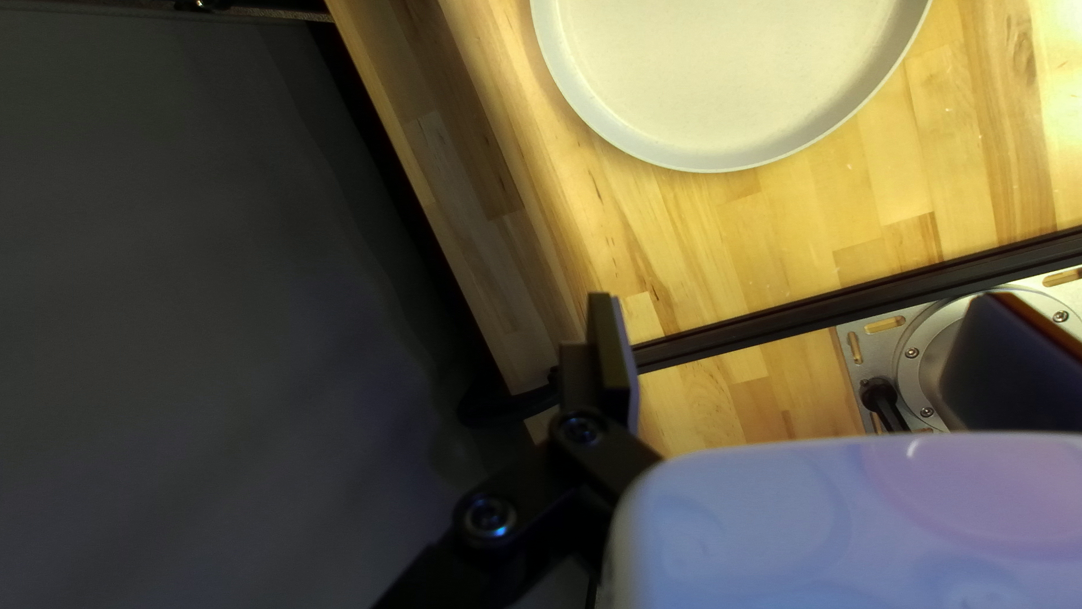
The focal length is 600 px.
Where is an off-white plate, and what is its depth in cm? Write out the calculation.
Location: (712, 83)
Edges: (558, 85), (880, 85)
Apparent size = 880 − 558 = 322 px
Real size ≈ 21.4 cm
Depth = focal length × real size ÷ apparent size = 600 × 21.4 ÷ 322 = 39.9 cm
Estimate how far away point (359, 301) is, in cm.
56.4
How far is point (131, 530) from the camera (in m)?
0.32
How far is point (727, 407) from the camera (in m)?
0.52
